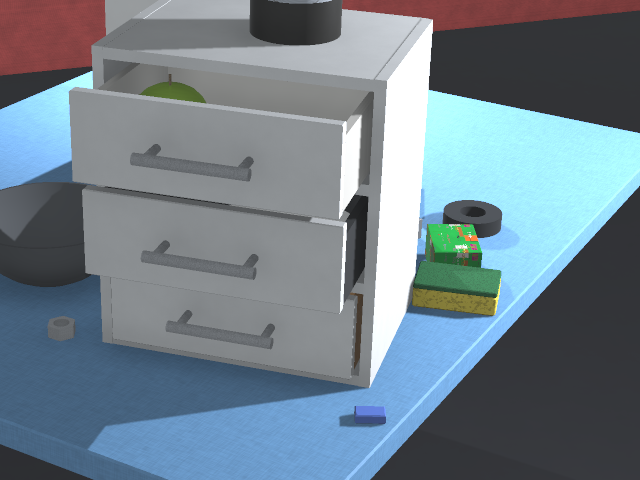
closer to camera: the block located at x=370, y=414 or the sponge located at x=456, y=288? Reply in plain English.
Should be the block.
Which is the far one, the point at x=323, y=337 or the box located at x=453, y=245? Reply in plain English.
My answer is the box located at x=453, y=245.
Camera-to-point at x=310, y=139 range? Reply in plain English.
Looks like 1.15 m.
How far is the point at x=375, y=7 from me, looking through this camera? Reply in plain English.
About 5.11 m from the camera.
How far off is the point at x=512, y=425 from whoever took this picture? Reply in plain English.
Approximately 2.77 m.
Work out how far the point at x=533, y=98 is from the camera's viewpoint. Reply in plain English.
4.59 m.
